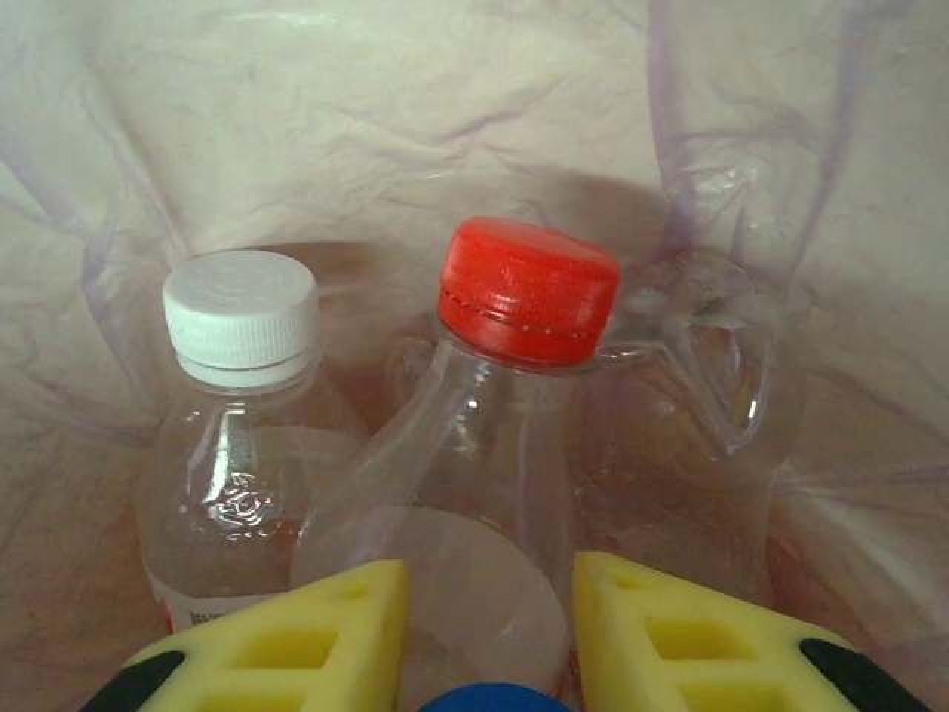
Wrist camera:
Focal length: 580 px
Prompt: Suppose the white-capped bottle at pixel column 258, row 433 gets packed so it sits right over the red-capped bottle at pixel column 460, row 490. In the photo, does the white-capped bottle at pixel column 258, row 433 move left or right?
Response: right

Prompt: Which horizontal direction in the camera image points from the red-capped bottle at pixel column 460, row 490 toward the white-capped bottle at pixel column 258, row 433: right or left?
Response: left

